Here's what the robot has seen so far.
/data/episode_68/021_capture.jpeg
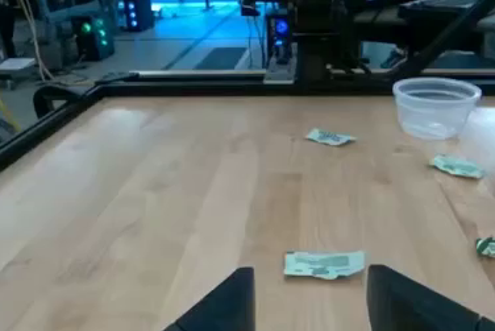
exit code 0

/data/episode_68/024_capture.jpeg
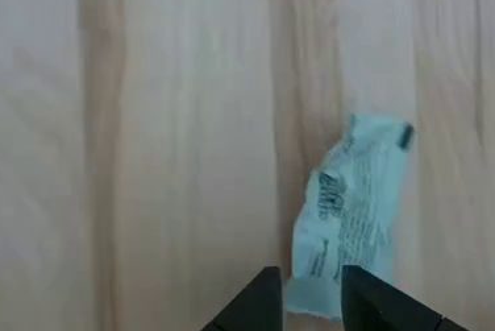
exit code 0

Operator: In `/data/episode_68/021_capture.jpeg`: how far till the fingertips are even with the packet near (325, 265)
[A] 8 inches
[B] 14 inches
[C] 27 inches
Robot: [A] 8 inches
